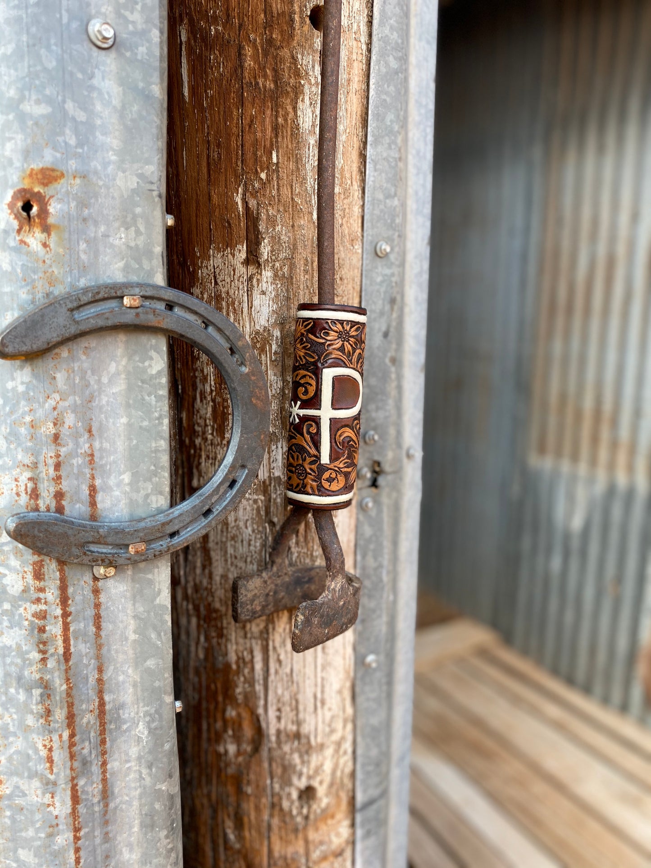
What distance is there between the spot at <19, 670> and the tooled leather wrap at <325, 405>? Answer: around 17.8cm
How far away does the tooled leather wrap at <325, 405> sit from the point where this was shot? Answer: around 39.9cm
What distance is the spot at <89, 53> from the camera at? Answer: around 34.1cm
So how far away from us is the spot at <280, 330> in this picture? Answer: around 44.0cm
